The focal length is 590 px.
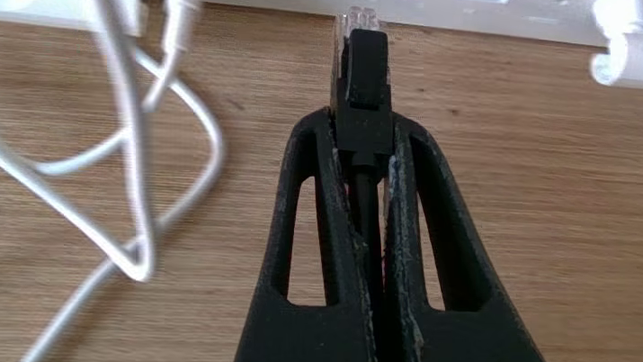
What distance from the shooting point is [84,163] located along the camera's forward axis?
12.0 cm

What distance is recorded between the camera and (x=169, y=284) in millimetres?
131

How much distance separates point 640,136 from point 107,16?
14.2 cm

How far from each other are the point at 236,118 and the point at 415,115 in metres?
0.047

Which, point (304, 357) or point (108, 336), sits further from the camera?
point (108, 336)

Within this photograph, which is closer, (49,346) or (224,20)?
(49,346)

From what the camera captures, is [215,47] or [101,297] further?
[215,47]

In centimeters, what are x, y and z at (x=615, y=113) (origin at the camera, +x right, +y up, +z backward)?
(8.2, 1.9, -16.4)

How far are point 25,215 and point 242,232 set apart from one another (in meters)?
0.049

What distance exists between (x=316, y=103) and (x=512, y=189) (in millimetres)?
55

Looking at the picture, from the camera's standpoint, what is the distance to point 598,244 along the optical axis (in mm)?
150

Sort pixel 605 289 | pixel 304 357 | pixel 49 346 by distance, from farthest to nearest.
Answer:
pixel 605 289 > pixel 49 346 > pixel 304 357

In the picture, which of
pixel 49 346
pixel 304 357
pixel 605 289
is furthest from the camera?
pixel 605 289

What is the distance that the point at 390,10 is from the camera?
157 millimetres

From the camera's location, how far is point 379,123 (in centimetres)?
11.2

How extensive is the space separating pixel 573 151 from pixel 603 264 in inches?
1.20

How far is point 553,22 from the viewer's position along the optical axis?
0.160 meters

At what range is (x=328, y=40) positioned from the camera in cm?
15.9

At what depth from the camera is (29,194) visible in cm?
13.3

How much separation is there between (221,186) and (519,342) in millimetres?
83

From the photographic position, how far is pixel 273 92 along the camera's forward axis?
5.96 inches

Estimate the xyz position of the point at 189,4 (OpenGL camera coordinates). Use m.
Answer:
(-0.029, 0.039, -0.128)

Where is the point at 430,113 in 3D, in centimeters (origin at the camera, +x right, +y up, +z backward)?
(2.9, 1.8, -15.5)
